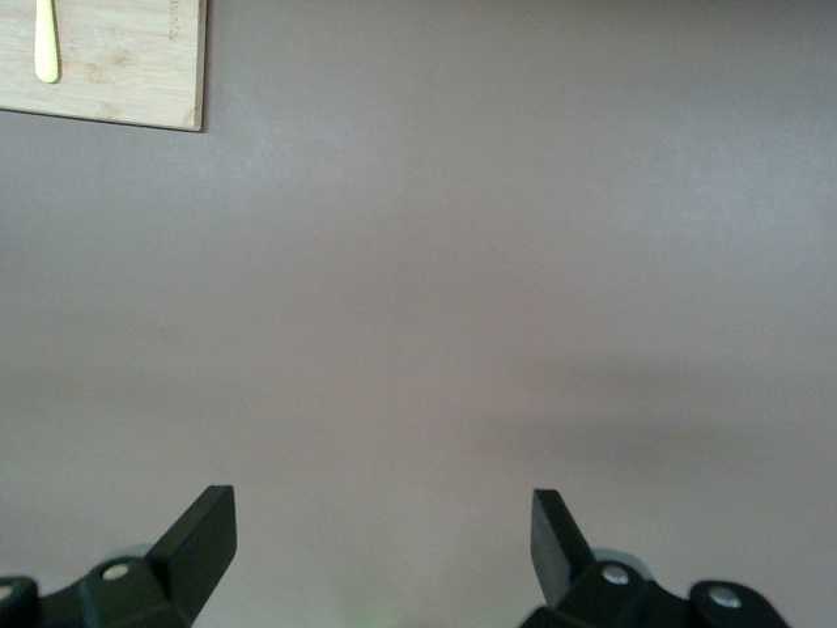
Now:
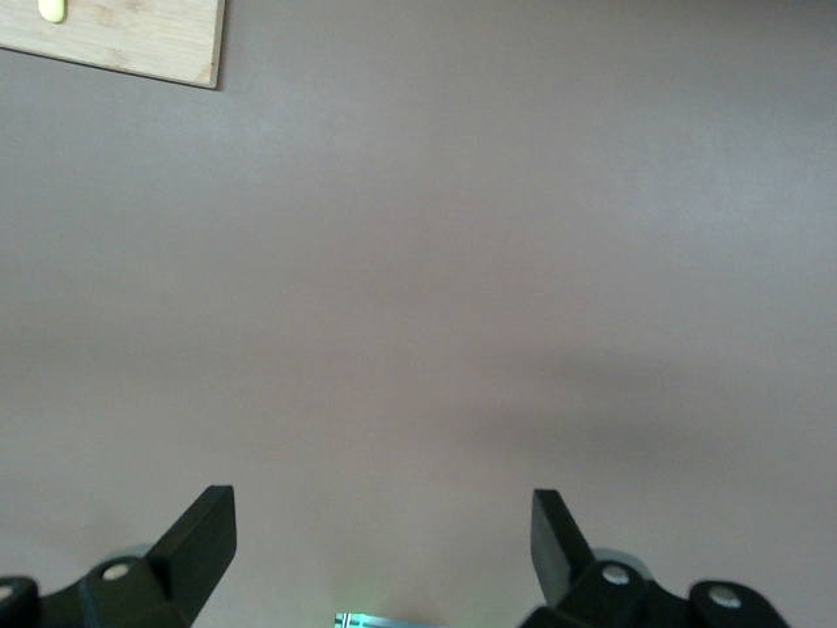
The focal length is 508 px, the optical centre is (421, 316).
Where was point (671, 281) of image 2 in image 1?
[657, 284]
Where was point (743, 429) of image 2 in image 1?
[746, 429]
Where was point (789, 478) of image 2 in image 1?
[799, 476]
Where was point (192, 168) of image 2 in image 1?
[183, 207]
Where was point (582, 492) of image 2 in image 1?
[586, 502]
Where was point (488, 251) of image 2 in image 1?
[472, 267]
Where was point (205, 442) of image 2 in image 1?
[211, 471]
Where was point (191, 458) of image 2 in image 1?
[198, 487]
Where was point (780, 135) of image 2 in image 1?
[752, 132]
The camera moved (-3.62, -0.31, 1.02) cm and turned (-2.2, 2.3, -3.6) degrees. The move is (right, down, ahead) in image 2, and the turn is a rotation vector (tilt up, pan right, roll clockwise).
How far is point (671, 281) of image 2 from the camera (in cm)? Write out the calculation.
Same point in image 1: (657, 284)
Lens distortion: small
Without the rotation = (657, 284) rotated by (2.2, -2.3, 3.6) degrees = (635, 279)
Parallax in x = 635 - 671 = -36 px
Pixels from centre = 635 - 421 = 214 px
Depth = (focal length * move right - pixels from centre * move ahead) / parallax = (508 * (-3.62) - 214 * 1.02) / (-36) = (-1838.96 - 218.28) / (-36) = -2057.24 / (-36) = 57.1 cm
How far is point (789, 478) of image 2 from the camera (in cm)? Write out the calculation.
Same point in image 1: (799, 476)
Lens distortion: small
Without the rotation = (799, 476) rotated by (2.2, -2.3, 3.6) degrees = (754, 472)
Parallax in x = 754 - 789 = -35 px
Pixels from centre = 754 - 421 = 333 px
Depth = (focal length * move right - pixels from centre * move ahead) / parallax = (508 * (-3.62) - 333 * 1.02) / (-35) = (-1838.96 - 339.66) / (-35) = -2178.62 / (-35) = 62.2 cm
